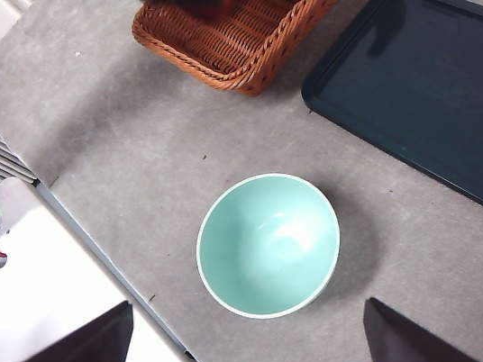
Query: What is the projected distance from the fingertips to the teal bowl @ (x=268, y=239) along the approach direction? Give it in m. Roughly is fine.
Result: Something like 0.24 meters.
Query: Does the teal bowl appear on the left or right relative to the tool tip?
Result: The teal bowl? right.
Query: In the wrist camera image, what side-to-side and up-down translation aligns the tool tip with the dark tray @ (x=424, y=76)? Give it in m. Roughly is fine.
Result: Jog 0.16 meters to the right and 0.05 meters up.
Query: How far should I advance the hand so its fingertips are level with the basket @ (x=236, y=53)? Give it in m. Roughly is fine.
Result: Around 0.39 meters forward.
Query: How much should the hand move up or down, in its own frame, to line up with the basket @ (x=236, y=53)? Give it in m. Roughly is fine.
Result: The up/down offset of the basket @ (x=236, y=53) from the tool axis, in the gripper frame, is 0.08 meters up.
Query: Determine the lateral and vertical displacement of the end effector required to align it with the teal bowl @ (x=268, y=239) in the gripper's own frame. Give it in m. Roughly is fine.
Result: The alignment correction needed for the teal bowl @ (x=268, y=239) in the gripper frame is 0.02 meters to the right and 0.08 meters down.
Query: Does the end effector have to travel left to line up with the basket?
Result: Yes.
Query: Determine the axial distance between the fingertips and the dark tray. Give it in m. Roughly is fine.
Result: The dark tray: 0.29 meters.
